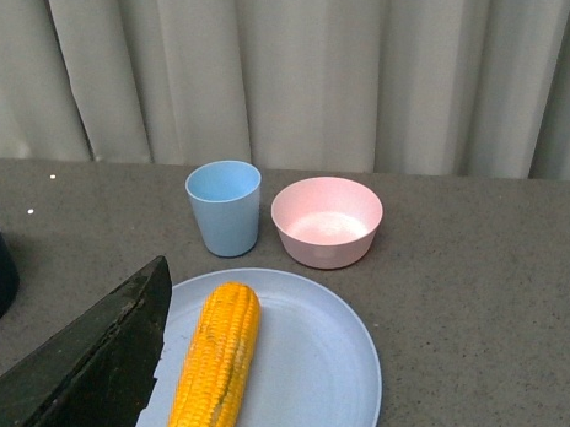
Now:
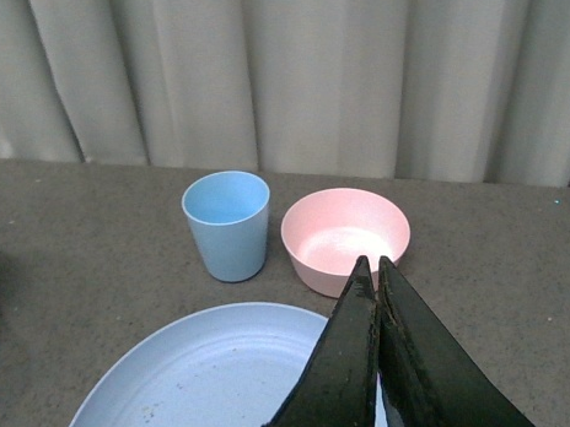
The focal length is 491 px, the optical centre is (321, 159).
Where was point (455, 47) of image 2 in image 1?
[422, 54]
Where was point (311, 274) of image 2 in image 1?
[298, 247]
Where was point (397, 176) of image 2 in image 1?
[376, 170]
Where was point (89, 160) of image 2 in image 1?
[98, 158]
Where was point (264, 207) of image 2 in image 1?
[256, 190]
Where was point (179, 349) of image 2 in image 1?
[184, 306]
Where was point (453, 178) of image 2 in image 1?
[426, 172]
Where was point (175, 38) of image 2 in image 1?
[178, 47]
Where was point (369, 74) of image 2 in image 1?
[348, 78]
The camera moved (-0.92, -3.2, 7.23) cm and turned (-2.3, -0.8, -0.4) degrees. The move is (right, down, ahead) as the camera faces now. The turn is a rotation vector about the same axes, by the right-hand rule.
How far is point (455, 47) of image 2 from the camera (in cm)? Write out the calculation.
In image 1: (422, 54)
Lens distortion: small
Corrected for the turn = (422, 54) rotated by (2.3, 0.8, 0.4) degrees = (431, 34)
Shift in x = 431 - 455 = -24 px
Pixels from centre = 431 - 321 = 110 px
Depth = (focal length × move right - pixels from centre × move ahead) / shift = (491 × (-0.92) - 110 × 7.23) / (-24) = (-451.72 - 795.3) / (-24) = -1247.02 / (-24) = 52.0 cm
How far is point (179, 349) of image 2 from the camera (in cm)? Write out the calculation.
In image 1: (184, 306)
Lens distortion: small
Corrected for the turn = (184, 306) rotated by (2.3, 0.8, 0.4) degrees = (192, 283)
Shift in y = 283 - 349 = -66 px
Pixels from centre = 283 - 159 = 124 px
Depth = (focal length × move down - pixels from centre × move ahead) / shift = (491 × (-3.2) - 124 × 7.23) / (-66) = (-1571.2 - 896.52) / (-66) = -2467.72 / (-66) = 37.4 cm
